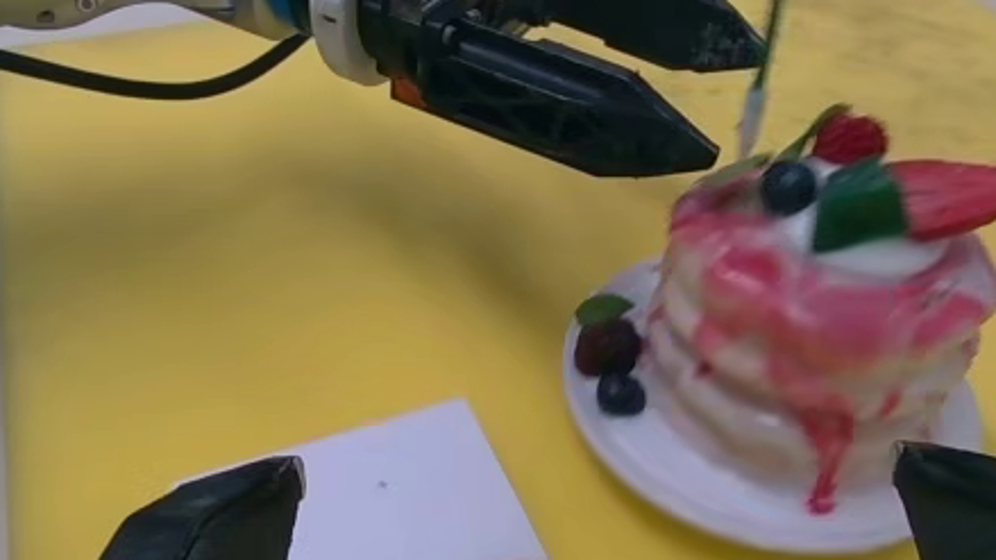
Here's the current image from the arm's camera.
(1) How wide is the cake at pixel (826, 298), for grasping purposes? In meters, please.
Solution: 0.080m, roughly.
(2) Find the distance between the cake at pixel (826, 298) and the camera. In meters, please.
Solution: It's 0.205m away.
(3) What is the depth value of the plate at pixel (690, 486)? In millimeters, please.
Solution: 236mm, roughly.
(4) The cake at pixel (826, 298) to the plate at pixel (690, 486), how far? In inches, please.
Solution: The distance is about 2.5in.
